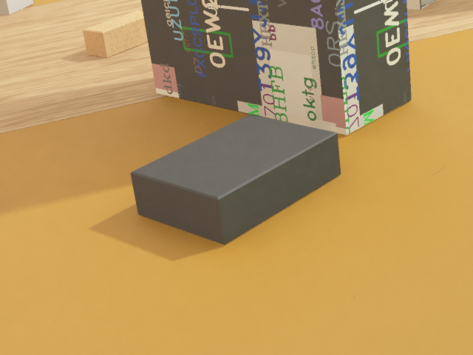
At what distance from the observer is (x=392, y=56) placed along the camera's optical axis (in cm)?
51.7

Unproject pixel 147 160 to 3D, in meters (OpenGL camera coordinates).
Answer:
(-0.050, 0.009, -0.506)

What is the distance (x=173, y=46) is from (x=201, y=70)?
27 millimetres

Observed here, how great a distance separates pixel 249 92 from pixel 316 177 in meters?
0.12

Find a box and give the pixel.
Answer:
(116, 35)

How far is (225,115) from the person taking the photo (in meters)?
0.56

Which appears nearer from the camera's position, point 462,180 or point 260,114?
point 462,180

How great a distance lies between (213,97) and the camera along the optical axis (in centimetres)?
57.1

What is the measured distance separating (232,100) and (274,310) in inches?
9.18

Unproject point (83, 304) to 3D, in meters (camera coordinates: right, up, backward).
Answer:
(-0.063, -0.052, -0.372)

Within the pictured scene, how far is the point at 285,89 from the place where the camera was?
1.713 ft

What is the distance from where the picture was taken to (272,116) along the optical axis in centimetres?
53.9

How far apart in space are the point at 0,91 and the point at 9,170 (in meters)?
0.16

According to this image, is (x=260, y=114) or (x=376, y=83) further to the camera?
(x=260, y=114)

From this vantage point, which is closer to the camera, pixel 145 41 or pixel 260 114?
pixel 260 114

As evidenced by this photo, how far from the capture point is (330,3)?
0.47 m

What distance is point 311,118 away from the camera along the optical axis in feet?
1.69

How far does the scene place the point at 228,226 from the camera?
15.80 inches
